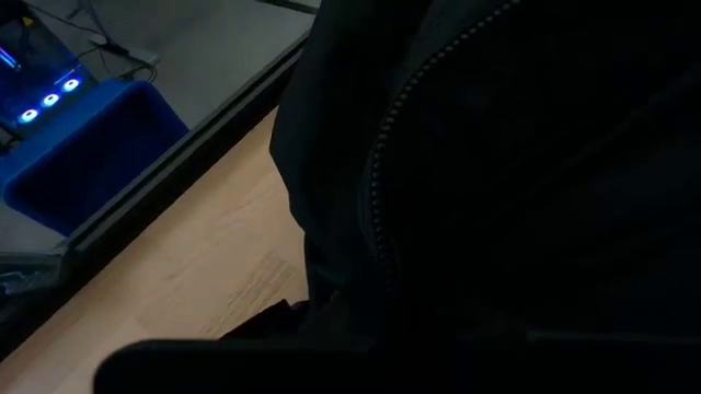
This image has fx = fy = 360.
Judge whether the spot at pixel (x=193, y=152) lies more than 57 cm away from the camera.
No.
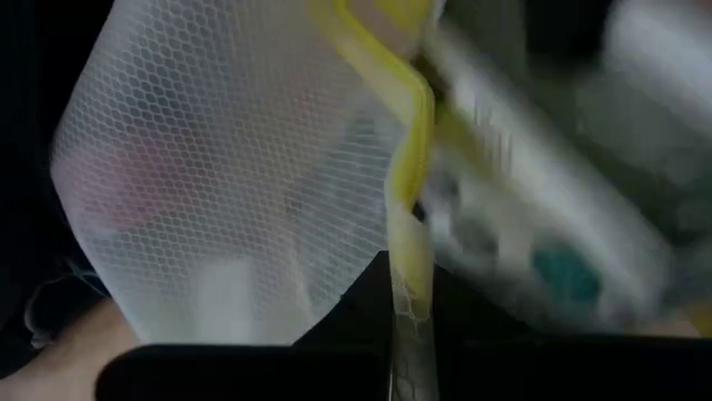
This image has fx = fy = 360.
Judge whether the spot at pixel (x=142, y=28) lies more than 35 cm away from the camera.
No.
